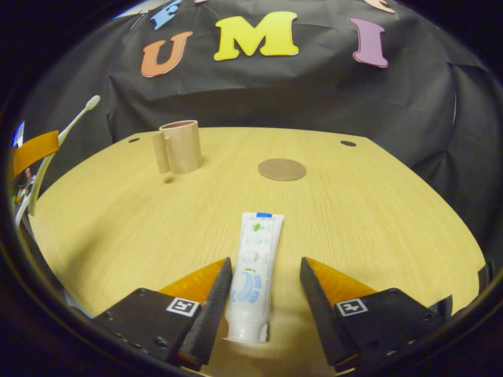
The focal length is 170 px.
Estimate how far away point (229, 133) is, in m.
0.550
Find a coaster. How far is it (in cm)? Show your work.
Position in the image: (280, 169)
Opposite edges: (258, 167), (306, 171)
Size in pixels = √((306 − 258)² + (171 − 167)²) = 48 px
Real size ≈ 9.1 cm
Depth = focal length × real size ÷ size in pixels = 170 × 9.1 ÷ 48 = 32.2 cm
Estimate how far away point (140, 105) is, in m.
0.671
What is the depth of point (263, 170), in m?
0.324
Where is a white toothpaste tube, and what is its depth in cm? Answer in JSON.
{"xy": [261, 228], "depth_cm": 18.0}
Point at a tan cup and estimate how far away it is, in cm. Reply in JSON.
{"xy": [176, 139], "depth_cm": 26.7}
